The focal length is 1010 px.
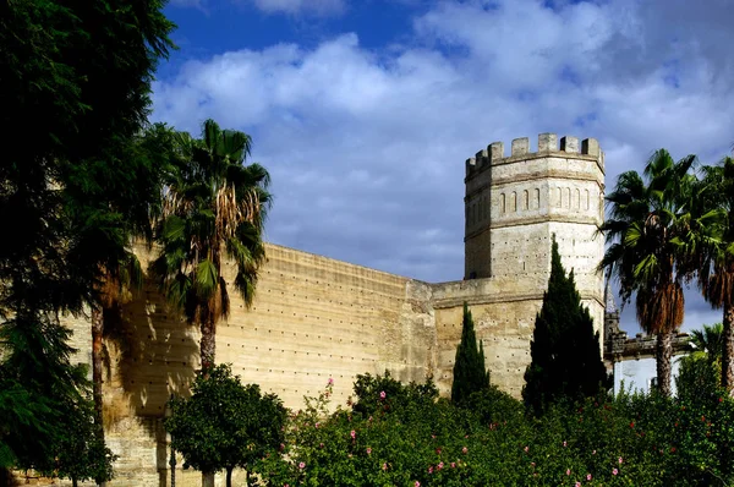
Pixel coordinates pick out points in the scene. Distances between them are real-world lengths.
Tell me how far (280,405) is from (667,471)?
272 inches

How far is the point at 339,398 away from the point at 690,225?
12.4 meters

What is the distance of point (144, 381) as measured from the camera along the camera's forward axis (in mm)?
21062

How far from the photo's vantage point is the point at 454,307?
3036 cm

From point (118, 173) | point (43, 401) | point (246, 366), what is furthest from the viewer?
point (246, 366)

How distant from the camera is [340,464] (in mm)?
12102

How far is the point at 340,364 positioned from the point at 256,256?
840 centimetres

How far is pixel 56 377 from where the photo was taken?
9086mm

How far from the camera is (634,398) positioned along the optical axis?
1783cm

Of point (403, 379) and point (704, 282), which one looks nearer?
point (704, 282)

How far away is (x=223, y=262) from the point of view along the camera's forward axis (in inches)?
923

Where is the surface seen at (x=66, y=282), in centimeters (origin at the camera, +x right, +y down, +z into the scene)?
(-291, 37, 984)

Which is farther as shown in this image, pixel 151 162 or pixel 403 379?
pixel 403 379

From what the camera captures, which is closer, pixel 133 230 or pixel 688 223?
pixel 133 230

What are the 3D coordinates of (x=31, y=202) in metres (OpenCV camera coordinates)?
(-3.20, -0.39, 9.66)

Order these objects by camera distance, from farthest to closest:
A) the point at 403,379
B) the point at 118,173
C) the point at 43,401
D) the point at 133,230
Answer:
the point at 403,379 → the point at 133,230 → the point at 118,173 → the point at 43,401

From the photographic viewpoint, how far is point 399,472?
12.1 m

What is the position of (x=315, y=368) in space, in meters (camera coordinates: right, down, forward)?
(-1.34, 3.24, 26.19)

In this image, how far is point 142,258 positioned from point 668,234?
1061 cm

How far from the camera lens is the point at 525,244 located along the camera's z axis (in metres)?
29.6

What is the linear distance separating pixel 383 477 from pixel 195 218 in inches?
322

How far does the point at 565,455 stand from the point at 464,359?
14354 millimetres

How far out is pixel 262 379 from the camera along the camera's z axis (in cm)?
2445
